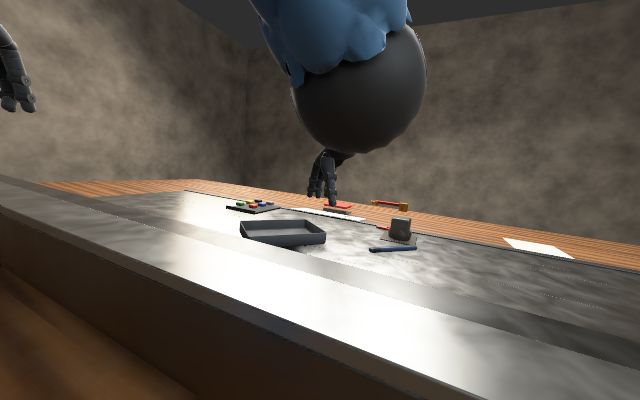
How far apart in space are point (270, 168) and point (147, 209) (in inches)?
102.65

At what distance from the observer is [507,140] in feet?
7.547

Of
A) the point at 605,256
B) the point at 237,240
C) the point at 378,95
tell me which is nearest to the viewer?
the point at 378,95

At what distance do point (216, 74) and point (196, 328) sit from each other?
346.4 centimetres

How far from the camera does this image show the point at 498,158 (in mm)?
2343

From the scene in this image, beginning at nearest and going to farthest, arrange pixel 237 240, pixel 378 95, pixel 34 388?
pixel 378 95 < pixel 34 388 < pixel 237 240

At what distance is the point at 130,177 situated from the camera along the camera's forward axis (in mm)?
2301

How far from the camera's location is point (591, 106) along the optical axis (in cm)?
204.2

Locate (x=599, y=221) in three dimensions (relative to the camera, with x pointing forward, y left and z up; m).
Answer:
(2.091, -2.435, -0.187)

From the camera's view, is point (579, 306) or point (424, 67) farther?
point (579, 306)

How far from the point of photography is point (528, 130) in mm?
2229

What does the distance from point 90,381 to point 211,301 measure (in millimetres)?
162

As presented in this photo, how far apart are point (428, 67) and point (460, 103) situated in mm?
508

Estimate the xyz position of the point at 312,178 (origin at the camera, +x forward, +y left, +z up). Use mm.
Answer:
(589, 18, 53)

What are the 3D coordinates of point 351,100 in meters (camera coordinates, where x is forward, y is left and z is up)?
(0.136, -0.018, 0.056)

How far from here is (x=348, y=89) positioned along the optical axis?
0.439 ft

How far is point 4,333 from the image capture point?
11.18 inches

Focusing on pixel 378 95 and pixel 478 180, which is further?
pixel 478 180

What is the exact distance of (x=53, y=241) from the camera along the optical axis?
1.075 feet

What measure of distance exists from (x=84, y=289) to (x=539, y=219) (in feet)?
10.066

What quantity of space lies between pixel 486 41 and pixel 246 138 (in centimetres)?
304.1

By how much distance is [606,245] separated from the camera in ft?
3.331

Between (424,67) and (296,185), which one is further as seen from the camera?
(296,185)
